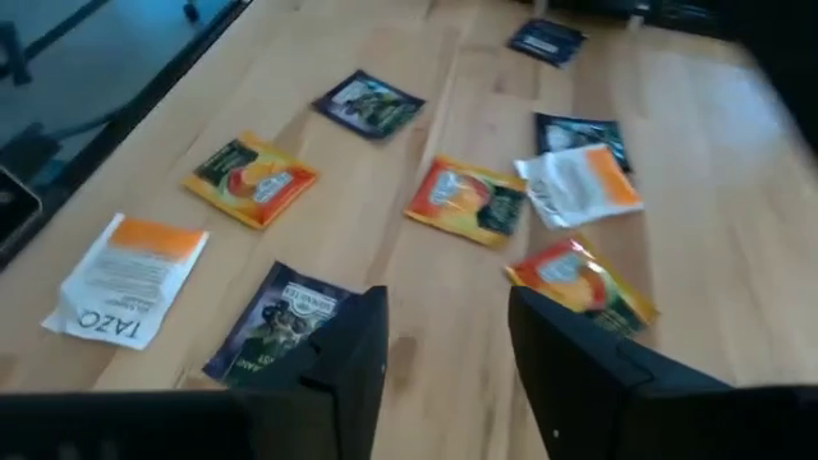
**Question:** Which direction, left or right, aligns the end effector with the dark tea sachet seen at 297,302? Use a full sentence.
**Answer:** Relative to my fingers, the dark tea sachet seen at 297,302 is on my left.

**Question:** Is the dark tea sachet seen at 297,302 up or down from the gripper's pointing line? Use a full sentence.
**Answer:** For pointing at the dark tea sachet seen at 297,302, the required vertical shift in gripper coordinates is down.

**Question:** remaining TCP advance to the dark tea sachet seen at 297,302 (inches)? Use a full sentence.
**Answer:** The approach depth from the fingertips to the dark tea sachet seen at 297,302 is about 5.0 inches.

